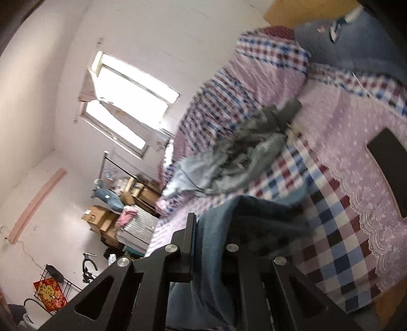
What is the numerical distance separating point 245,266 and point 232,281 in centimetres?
1.2

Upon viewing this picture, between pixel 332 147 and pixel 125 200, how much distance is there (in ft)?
6.420

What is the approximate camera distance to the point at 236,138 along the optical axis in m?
0.593

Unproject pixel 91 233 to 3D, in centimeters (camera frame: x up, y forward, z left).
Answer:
(-82.4, 177.3, 160.2)

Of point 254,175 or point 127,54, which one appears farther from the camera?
point 127,54

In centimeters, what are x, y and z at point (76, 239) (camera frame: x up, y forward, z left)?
(-89.3, 158.3, 176.9)

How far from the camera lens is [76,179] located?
2073 mm

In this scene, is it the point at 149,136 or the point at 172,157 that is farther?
the point at 149,136

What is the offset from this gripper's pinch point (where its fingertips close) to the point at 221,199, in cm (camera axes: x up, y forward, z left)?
(-5.1, 48.1, -8.0)

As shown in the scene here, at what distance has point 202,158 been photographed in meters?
0.935

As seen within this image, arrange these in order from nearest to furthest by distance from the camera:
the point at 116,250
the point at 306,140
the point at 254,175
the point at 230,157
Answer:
1. the point at 306,140
2. the point at 254,175
3. the point at 230,157
4. the point at 116,250

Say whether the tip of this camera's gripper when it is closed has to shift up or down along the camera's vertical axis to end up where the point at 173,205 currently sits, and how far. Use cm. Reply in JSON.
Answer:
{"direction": "down", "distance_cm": 15.9}

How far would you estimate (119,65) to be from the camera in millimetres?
1236

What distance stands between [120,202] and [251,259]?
1.977m

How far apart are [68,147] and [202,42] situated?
2451 mm

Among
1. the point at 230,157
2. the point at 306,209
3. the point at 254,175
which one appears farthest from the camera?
the point at 230,157

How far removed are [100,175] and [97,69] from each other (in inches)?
55.40

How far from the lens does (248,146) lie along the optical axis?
0.581 metres

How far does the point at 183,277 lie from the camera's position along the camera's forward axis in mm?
64

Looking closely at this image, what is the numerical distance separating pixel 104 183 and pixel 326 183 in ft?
7.642

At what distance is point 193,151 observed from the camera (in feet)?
3.376

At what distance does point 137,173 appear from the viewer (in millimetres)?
1971

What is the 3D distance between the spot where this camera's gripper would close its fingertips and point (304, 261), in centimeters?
21.4

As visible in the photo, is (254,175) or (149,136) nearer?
(254,175)

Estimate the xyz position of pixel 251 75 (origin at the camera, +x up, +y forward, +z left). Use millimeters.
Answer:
(553, 693, -275)

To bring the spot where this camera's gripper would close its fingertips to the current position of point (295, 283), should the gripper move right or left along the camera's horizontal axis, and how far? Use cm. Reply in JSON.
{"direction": "right", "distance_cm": 4.2}

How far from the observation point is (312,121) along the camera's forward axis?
0.368m
